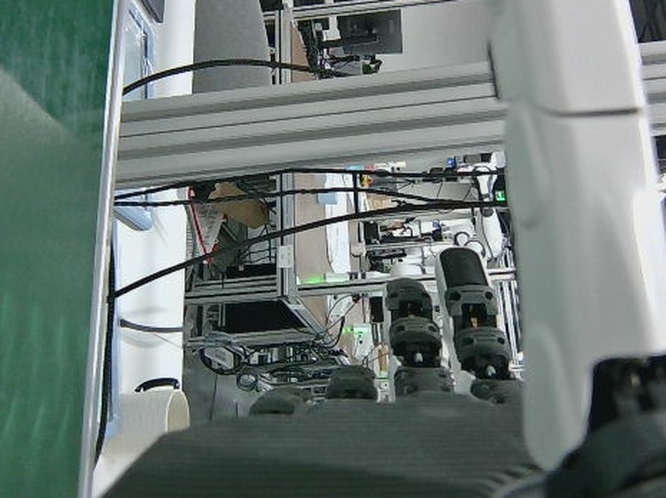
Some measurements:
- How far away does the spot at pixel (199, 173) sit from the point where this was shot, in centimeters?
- It's roughly 48.8 cm from the lens.
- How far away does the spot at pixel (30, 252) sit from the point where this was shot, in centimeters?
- It's roughly 26.2 cm from the lens.
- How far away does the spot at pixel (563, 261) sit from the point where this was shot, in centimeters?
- It's roughly 7.6 cm from the lens.
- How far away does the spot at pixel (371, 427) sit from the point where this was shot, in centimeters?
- It's roughly 9.5 cm from the lens.
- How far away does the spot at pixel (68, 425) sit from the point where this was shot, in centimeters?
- It's roughly 28.5 cm from the lens.
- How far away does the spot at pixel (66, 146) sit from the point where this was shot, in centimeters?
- It's roughly 29.6 cm from the lens.
